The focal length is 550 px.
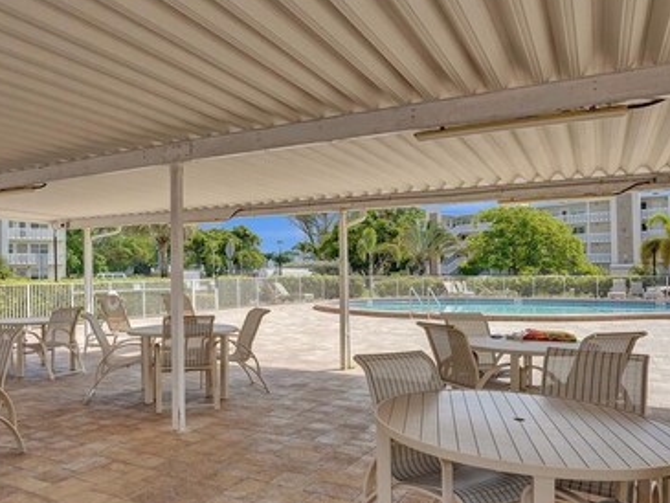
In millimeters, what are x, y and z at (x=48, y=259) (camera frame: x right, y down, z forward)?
(-19883, 542, 35406)

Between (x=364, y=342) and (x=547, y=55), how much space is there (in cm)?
786

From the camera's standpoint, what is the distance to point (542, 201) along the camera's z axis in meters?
7.33

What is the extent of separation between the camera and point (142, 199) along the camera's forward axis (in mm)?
8199

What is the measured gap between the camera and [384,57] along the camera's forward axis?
3109 millimetres

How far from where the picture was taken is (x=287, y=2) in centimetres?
242

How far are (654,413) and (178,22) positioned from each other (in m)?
5.49

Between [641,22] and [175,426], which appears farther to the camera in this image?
[175,426]

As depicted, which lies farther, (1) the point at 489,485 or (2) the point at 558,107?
(2) the point at 558,107

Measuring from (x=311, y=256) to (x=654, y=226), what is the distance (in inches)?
1088

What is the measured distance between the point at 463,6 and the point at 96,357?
7.77 metres

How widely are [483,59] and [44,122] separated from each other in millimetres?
3072

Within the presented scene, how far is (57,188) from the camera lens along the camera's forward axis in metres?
6.78

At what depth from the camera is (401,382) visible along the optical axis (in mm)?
3033

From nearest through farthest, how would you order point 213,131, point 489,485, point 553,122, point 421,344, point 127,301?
1. point 489,485
2. point 553,122
3. point 213,131
4. point 421,344
5. point 127,301

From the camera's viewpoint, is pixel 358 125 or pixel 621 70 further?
pixel 358 125

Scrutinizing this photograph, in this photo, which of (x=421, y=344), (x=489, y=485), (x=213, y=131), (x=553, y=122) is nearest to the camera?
(x=489, y=485)

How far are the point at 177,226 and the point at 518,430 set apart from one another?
3.63 m

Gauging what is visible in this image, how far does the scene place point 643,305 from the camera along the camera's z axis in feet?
65.0

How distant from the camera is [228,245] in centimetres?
3214

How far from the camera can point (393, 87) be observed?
140 inches

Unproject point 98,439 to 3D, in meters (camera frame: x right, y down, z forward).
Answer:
(-1.93, 1.54, 4.17)

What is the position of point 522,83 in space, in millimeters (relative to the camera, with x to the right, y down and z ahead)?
(1091, -1007, 3611)
